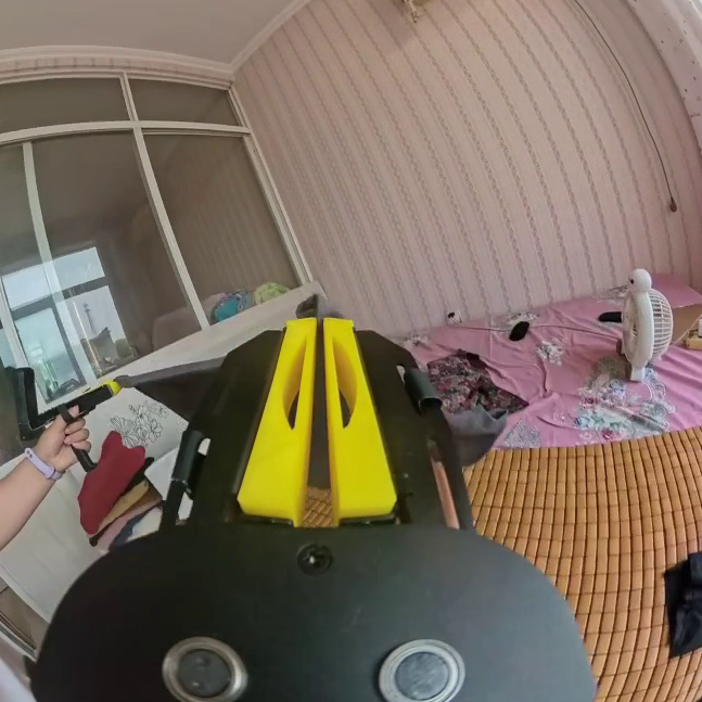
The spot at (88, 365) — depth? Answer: about 42.5 inches
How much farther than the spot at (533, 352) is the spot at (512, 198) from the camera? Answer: about 7.7 inches
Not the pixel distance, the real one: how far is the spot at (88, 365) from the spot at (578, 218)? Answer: about 99.3 inches
